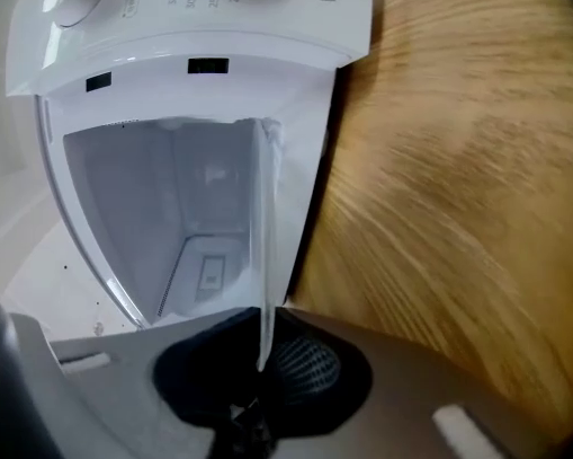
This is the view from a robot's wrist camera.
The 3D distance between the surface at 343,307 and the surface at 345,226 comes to 5.6 cm.
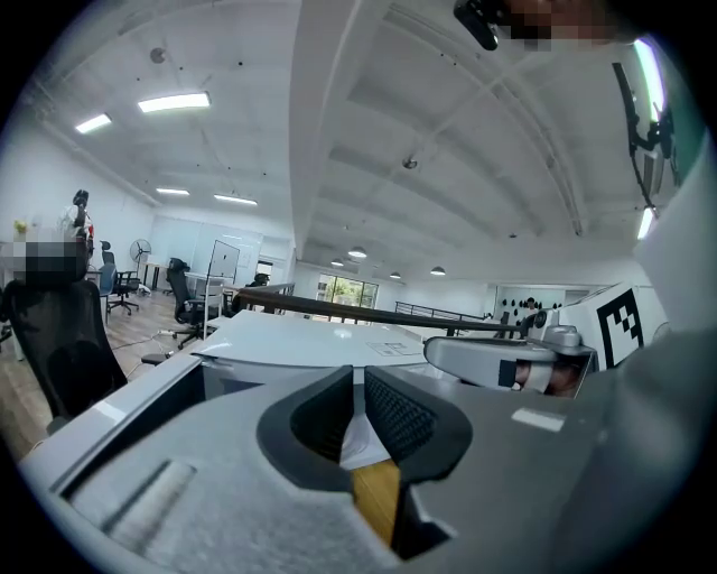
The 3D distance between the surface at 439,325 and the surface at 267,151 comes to 392.2 cm.
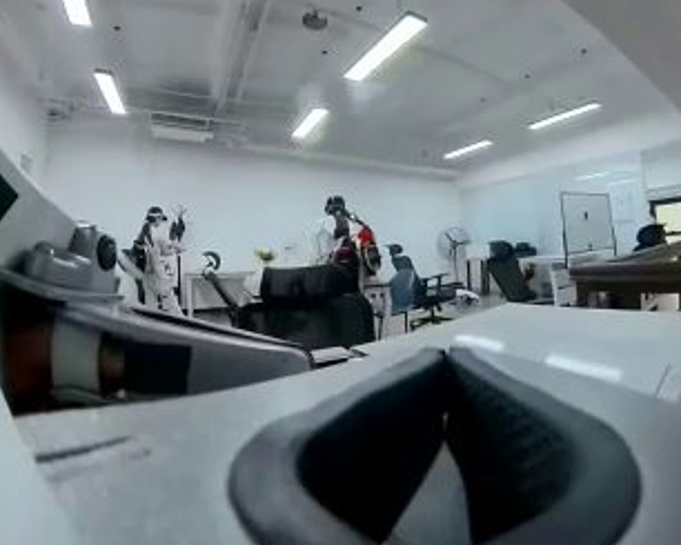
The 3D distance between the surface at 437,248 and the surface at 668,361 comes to 527.3 cm.
